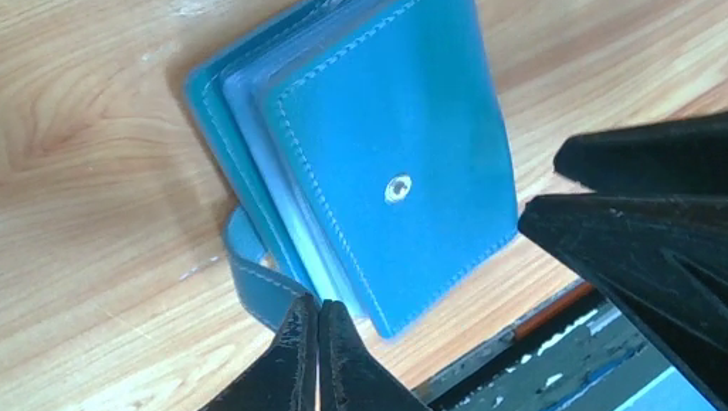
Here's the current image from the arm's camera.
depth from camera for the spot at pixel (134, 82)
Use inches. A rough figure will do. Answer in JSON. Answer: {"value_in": 6}
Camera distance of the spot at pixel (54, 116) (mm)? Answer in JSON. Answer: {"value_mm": 136}
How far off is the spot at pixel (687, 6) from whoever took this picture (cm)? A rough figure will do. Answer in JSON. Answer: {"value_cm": 25}
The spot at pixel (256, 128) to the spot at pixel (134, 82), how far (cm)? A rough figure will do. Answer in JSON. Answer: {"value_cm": 3}
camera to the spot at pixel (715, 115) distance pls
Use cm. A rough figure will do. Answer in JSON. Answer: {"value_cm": 16}
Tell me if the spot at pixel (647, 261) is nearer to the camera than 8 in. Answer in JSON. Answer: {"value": true}
